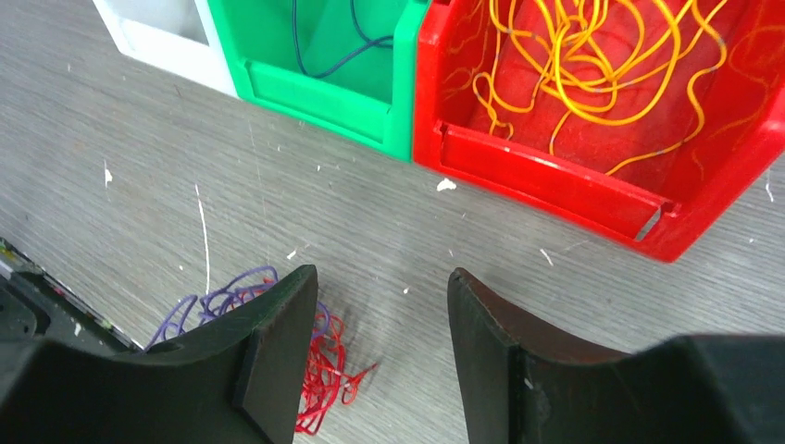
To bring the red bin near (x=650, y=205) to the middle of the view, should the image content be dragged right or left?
left
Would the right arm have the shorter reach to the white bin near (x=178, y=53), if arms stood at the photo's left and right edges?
no
